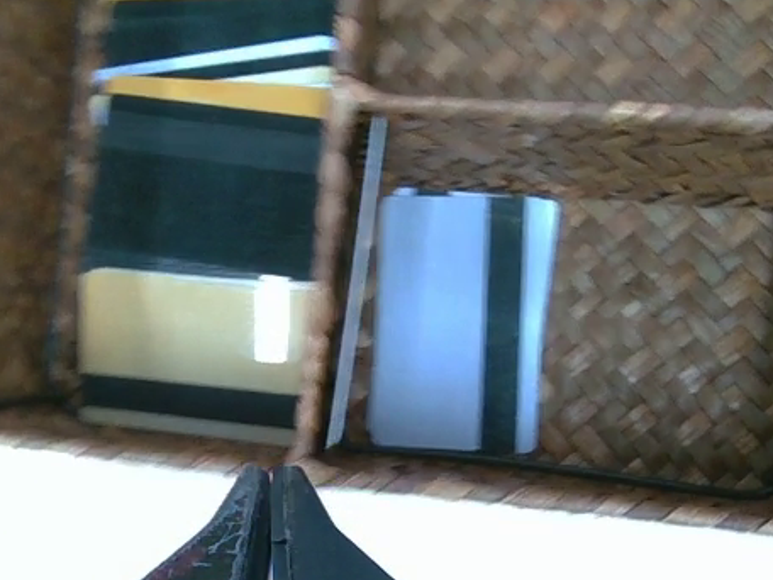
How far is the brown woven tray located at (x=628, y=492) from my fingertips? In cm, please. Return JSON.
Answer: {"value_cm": 9.8}
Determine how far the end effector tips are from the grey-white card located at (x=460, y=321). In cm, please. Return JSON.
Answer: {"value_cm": 12.3}
